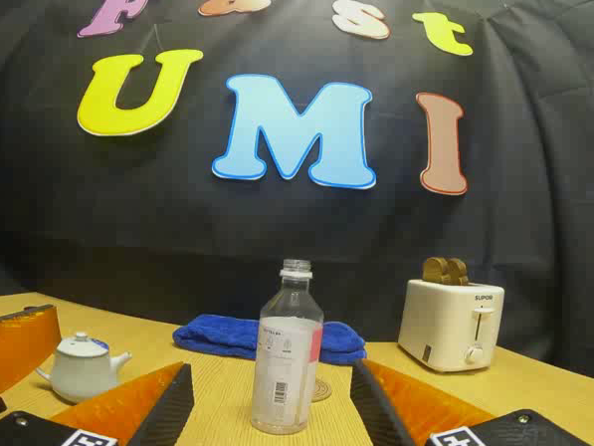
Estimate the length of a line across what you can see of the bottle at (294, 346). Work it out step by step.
True size ~ 5.3 cm
Opposite edges: (256, 342), (320, 350)
Size in the image = sqrt((320 - 256)**2 + (350 - 342)**2) = 64 px
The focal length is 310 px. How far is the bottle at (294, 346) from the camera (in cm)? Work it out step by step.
Distance from the camera = focal length * true size / size in the image = 310 * 5.3 / 64 = 25.7 cm
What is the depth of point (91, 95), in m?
0.64
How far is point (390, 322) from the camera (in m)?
0.61
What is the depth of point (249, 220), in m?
0.62
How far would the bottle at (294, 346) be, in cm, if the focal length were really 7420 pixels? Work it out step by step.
Distance from the camera = focal length * true size / size in the image = 7420 * 5.3 / 64 = 614.5 cm
